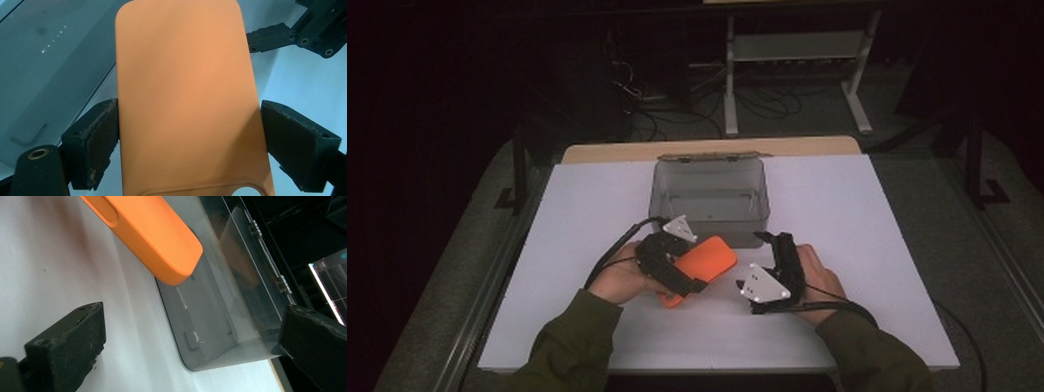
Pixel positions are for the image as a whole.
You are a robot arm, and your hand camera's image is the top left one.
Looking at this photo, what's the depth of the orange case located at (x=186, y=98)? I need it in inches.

3.3 in

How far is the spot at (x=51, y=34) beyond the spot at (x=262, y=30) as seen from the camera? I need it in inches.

1.1 in

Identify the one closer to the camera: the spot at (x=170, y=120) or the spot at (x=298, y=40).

the spot at (x=170, y=120)

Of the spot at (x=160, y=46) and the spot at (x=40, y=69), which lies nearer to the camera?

the spot at (x=160, y=46)

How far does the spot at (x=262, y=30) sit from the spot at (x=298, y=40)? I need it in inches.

1.1 in

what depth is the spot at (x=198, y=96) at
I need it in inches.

3.4 in

